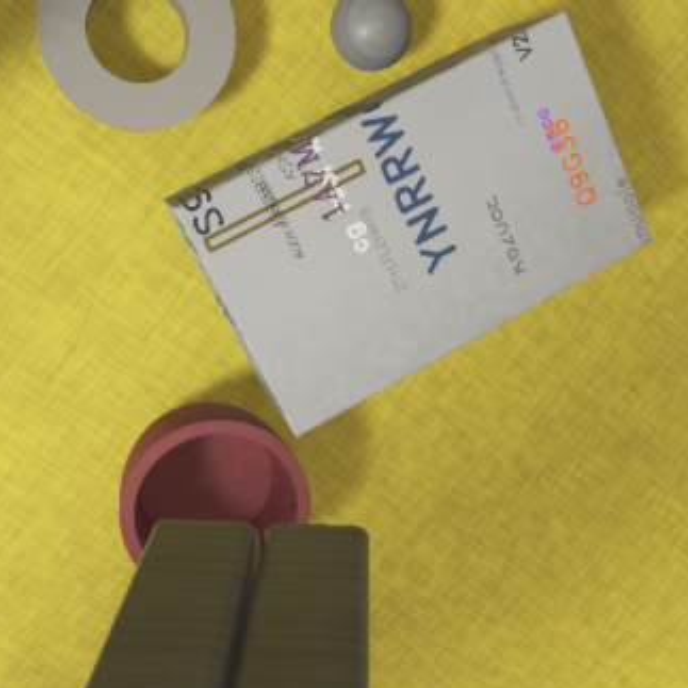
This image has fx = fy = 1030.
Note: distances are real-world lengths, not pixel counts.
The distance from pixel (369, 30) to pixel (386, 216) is 6.5 cm.
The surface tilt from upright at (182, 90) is 90°.
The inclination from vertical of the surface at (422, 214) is 90°.
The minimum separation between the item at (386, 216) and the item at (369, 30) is 0.6 cm.
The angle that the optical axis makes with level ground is 73°.
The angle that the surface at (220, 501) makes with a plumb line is 90°.
